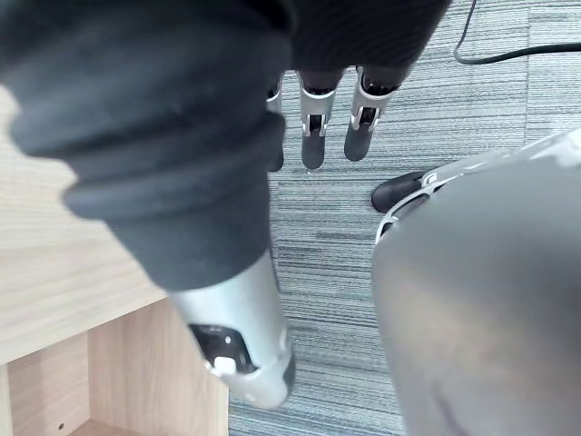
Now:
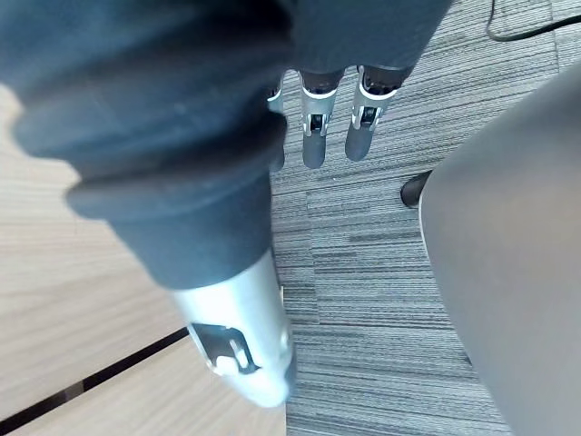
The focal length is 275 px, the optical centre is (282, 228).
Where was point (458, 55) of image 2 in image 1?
[440, 70]
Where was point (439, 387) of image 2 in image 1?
[382, 383]
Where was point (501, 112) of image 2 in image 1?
[471, 131]
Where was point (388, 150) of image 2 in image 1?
hidden
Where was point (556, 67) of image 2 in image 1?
[525, 97]
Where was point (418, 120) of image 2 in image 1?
[396, 127]
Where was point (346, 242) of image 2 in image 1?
[312, 238]
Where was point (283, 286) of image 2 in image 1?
hidden
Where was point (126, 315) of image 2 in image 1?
[67, 293]
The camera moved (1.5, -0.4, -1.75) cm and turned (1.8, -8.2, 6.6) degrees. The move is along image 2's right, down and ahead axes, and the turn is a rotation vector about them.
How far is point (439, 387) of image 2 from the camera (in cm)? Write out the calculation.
In image 1: (382, 383)
Lens distortion: small
Without the rotation = (382, 383) rotated by (-1.8, 8.2, -6.6) degrees = (452, 390)
Disparity in x = 452 - 439 = 13 px
Pixels from centre = 452 - 282 = 170 px
Depth = (focal length * move right - pixels from centre * move ahead) / disparity = (275 * 1.5 - 170 * (-1.75)) / 13 = (412.5 - (-297.5)) / 13 = 710 / 13 = 54.6 cm
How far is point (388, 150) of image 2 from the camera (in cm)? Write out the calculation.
In image 1: hidden, so can't triangulate
Depth by eye ≈ 57.5 cm
